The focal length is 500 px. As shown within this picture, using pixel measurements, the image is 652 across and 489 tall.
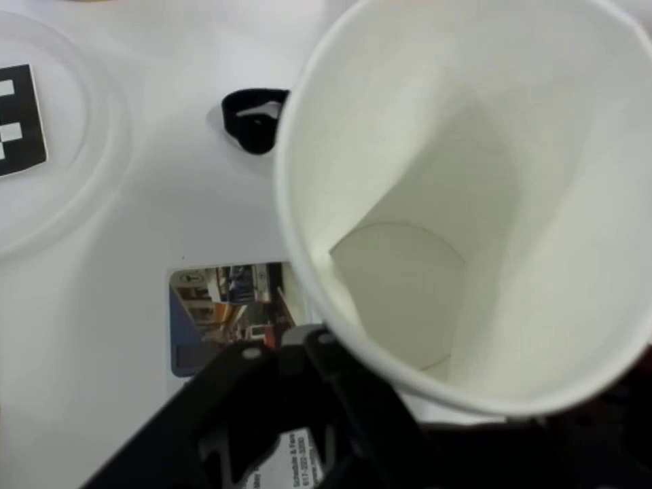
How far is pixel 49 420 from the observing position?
0.531 feet

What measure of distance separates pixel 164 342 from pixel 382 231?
8.8cm

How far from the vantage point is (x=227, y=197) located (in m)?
0.199

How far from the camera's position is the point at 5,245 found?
18.3 cm

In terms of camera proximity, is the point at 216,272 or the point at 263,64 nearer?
the point at 216,272

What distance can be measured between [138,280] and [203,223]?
0.032 m

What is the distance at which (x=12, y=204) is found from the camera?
0.620ft

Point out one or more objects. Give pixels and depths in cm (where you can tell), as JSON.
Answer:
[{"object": "card", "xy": [232, 306], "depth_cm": 18.4}, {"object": "clear lid", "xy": [96, 115]}]

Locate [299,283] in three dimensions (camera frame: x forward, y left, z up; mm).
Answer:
(191, 10, -15)

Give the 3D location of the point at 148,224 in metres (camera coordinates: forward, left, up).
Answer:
(0.192, 0.069, 0.008)

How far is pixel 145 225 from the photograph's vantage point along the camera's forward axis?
192mm

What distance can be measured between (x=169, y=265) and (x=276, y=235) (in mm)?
42

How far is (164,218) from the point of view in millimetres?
194

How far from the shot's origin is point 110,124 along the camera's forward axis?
20.7 centimetres

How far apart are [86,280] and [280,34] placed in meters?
0.141

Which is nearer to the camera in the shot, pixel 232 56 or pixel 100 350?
pixel 100 350

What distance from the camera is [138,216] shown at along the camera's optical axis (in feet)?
0.632
